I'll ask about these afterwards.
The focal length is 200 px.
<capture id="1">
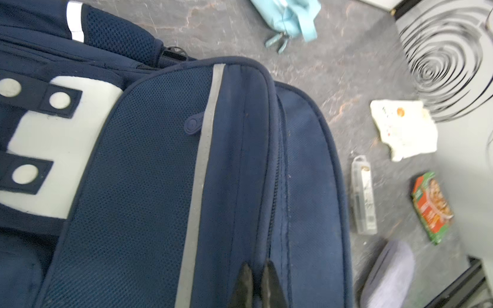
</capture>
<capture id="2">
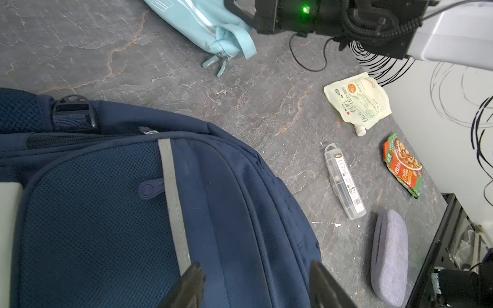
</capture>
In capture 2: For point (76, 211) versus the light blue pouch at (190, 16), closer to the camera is point (76, 211).
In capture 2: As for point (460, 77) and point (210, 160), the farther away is point (460, 77).
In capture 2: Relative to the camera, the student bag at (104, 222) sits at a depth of 15.2 centimetres.
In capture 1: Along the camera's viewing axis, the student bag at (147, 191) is 17.0 centimetres out.
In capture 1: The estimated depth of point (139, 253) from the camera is 15.5 centimetres.
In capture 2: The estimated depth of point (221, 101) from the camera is 34.1 centimetres.
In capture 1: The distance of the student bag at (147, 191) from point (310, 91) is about 34.0 centimetres.
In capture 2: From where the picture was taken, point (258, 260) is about 15.6 centimetres away.
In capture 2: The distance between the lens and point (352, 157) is 43.2 centimetres.
